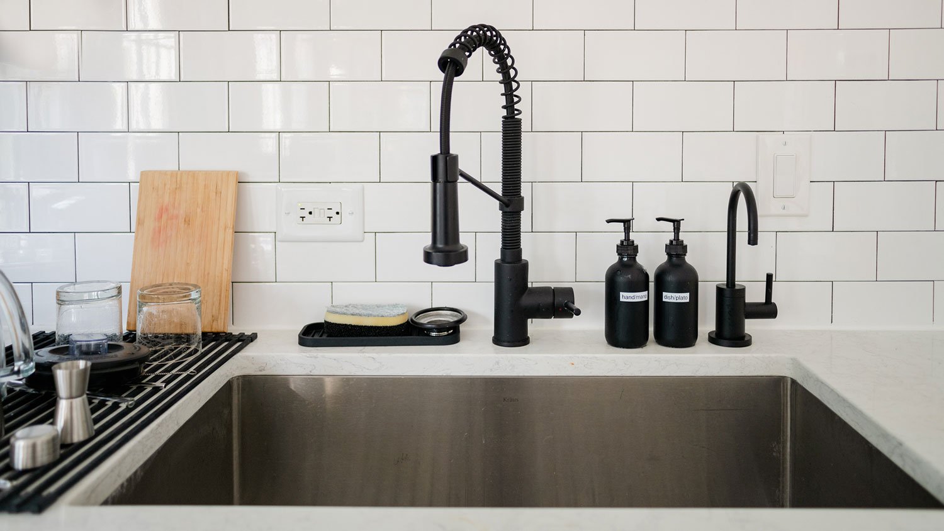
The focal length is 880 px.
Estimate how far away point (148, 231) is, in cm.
132.8
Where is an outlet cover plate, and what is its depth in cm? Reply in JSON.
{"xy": [318, 197], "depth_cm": 134.3}
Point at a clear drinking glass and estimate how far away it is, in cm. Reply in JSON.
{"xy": [169, 319], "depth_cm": 119.6}
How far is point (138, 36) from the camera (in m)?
1.328
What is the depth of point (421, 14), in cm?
131.8
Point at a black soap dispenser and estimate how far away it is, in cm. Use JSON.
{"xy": [676, 294], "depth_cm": 123.3}
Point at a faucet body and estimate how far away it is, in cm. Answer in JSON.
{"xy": [736, 291], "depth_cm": 123.8}
